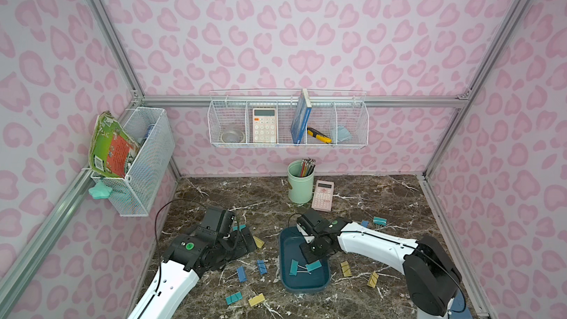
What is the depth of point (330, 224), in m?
0.683
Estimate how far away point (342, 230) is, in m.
0.646
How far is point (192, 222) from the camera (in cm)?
107.4
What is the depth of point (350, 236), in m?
0.618
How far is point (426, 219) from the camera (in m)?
1.071
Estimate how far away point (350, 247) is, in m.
0.626
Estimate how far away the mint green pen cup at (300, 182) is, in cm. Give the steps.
Opposite edges: (287, 182), (313, 182)
Real span: about 10.6 cm
Span in pixels = 313 - 287 = 26 px
Focal length: about 260 px
Distance = focal length * real span / span in pixels = 260 * 10.6 / 26 = 106.0 cm
